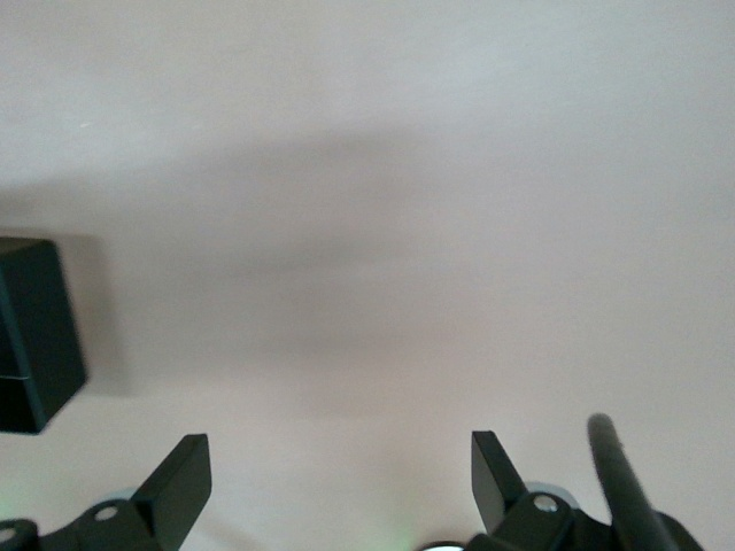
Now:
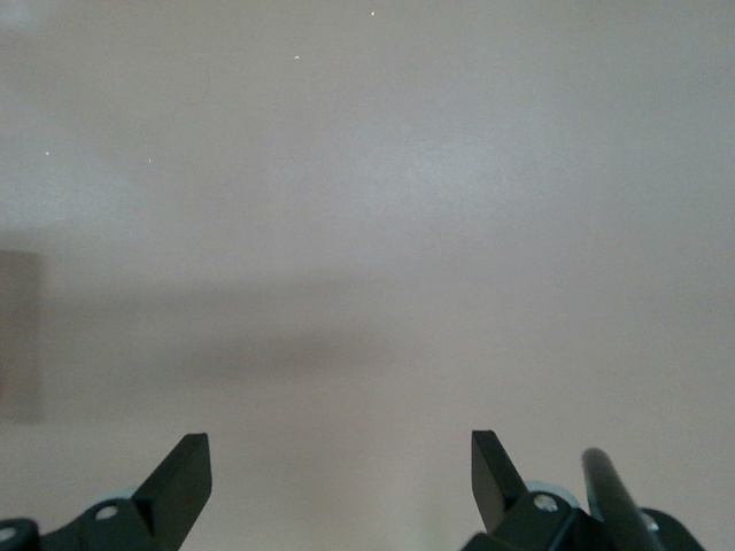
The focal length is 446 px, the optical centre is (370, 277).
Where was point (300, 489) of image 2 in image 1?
[383, 459]
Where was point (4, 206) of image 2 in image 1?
[55, 187]
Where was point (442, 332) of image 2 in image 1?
[541, 312]
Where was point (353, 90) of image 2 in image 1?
[439, 20]
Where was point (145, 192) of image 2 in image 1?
[198, 165]
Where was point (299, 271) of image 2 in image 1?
[377, 248]
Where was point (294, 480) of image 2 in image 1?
[377, 451]
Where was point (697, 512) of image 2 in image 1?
out of view
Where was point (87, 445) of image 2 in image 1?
[176, 417]
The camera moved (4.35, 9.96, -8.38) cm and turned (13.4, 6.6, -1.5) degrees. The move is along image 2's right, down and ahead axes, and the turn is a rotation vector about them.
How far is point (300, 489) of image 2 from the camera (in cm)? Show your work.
In image 1: (383, 459)
Lens distortion: small
Without the rotation = (383, 459) rotated by (-13.4, -6.6, 1.5) degrees = (323, 597)
Parallax in y = 597 - 489 = 108 px
Pixels from centre = 597 - 277 = 320 px
Depth = (focal length * move down - pixels from centre * move ahead) / parallax = (446 * 9.96 - 320 * (-8.38)) / 108 = (4442.16 - (-2681.6)) / 108 = 7123.76 / 108 = 66.0 cm
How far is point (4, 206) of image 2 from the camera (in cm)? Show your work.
In image 1: (55, 187)
Lens distortion: small
Without the rotation = (55, 187) rotated by (-13.4, -6.6, 1.5) degrees = (-19, 280)
Parallax in y = 280 - 206 = 74 px
Pixels from centre = 280 - 277 = 3 px
Depth = (focal length * move down - pixels from centre * move ahead) / parallax = (446 * 9.96 - 3 * (-8.38)) / 74 = (4442.16 - (-25.14)) / 74 = 4467.3 / 74 = 60.4 cm
